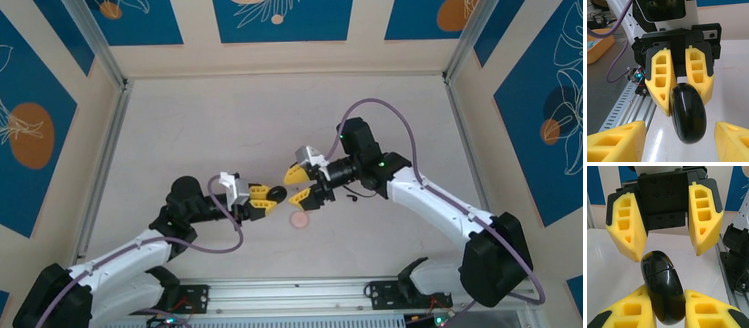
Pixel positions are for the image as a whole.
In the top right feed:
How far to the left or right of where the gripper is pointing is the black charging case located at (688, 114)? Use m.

right: 0.006 m

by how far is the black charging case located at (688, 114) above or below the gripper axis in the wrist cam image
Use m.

up: 0.010 m

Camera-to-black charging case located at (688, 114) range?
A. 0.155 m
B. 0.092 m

B

